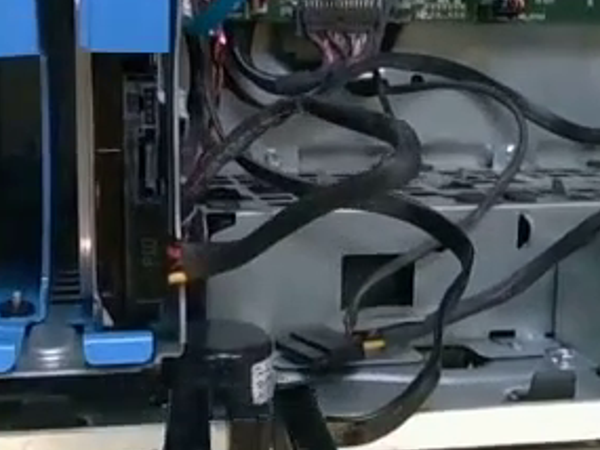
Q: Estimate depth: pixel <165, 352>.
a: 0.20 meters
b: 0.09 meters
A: a
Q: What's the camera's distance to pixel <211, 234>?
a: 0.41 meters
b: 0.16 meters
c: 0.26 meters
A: c
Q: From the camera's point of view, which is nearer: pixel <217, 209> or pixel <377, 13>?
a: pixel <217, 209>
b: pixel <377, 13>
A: a
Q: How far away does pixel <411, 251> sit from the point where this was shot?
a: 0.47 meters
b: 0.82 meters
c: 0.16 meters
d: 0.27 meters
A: d
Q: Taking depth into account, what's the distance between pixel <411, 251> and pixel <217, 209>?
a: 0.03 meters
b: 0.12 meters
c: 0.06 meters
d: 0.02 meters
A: c
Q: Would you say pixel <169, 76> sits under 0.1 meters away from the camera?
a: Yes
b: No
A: b
